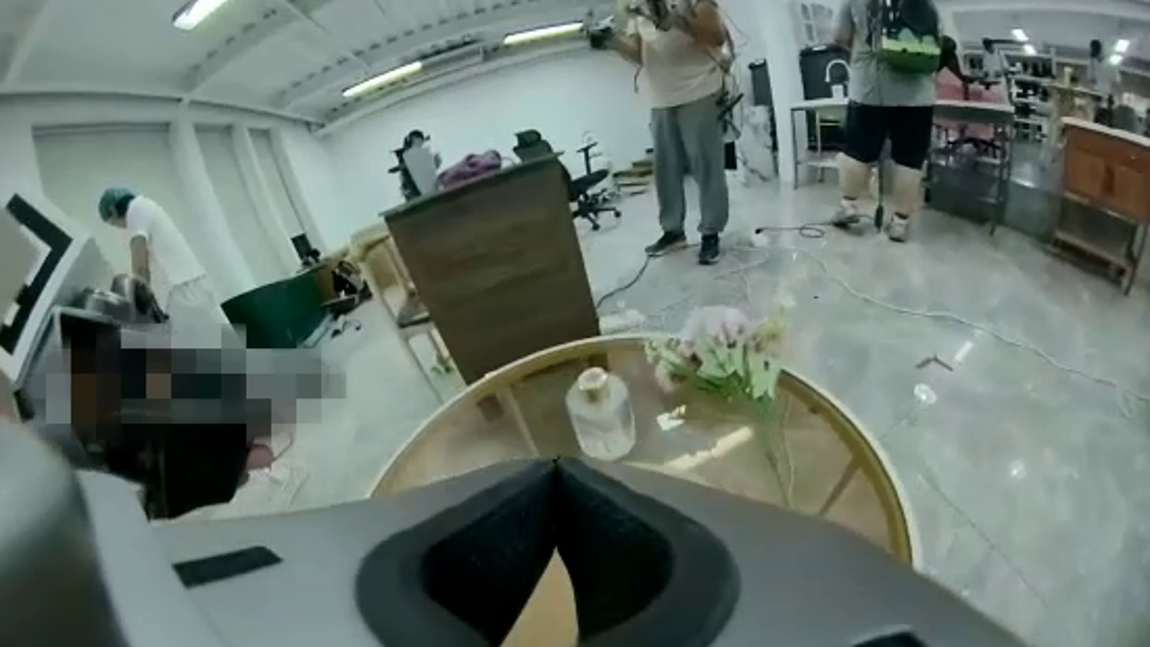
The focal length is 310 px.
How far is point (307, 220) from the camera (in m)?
3.683
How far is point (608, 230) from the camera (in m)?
2.653
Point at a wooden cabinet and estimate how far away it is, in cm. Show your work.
Position in the image: (499, 268)
Edge pixels: (421, 299), (577, 241)
Apparent span = √((577 − 421)² + (299 − 241)²) = 166 px
Physical span ≈ 45.9 cm
Depth = focal length × physical span / apparent span = 310 × 45.9 / 166 = 85.7 cm
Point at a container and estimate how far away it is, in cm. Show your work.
Position in the image: (602, 412)
Edge pixels: (573, 422), (631, 406)
Apparent span = √((631 − 573)² + (422 − 406)²) = 60 px
Physical span ≈ 6.6 cm
Depth = focal length × physical span / apparent span = 310 × 6.6 / 60 = 34.1 cm
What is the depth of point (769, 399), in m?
0.311
